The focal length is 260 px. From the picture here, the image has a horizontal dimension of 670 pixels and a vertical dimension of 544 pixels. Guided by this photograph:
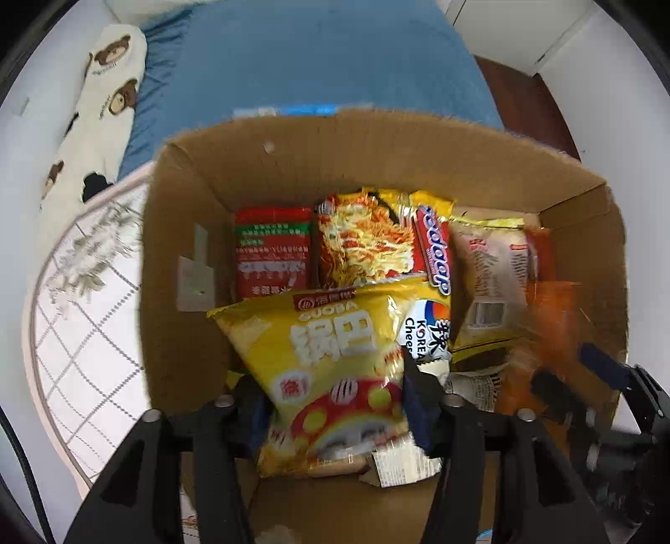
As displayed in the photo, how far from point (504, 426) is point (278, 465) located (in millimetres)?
93

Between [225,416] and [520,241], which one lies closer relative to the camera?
[225,416]

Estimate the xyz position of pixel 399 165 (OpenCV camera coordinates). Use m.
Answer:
(0.038, -0.072, 0.141)

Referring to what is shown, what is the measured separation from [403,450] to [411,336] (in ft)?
0.26

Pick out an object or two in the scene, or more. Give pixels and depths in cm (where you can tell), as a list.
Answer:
- red packet (272, 251): 18.1 cm
- yellow snack bag (335, 356): 9.0 cm
- pale packet (490, 272): 16.6 cm
- open cardboard box (293, 168): 13.6 cm
- blue bed (314, 63): 53.7 cm
- white quilted mat (84, 314)

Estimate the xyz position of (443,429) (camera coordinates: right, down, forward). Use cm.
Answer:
(3.3, 4.6, 6.6)

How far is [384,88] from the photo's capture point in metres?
0.54

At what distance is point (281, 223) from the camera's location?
184 mm

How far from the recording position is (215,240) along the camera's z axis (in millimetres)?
158

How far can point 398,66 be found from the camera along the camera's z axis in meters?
0.54

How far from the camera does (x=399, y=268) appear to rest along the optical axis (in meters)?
0.16

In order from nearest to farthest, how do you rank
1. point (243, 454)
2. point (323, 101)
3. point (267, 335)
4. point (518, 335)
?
point (243, 454), point (267, 335), point (518, 335), point (323, 101)

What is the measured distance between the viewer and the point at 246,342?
0.291ft

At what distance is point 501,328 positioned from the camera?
0.531ft

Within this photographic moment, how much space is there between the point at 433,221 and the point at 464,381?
0.12 m

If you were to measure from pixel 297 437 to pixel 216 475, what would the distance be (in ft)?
0.16

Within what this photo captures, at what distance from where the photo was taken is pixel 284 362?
0.287 feet

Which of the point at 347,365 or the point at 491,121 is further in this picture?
the point at 491,121
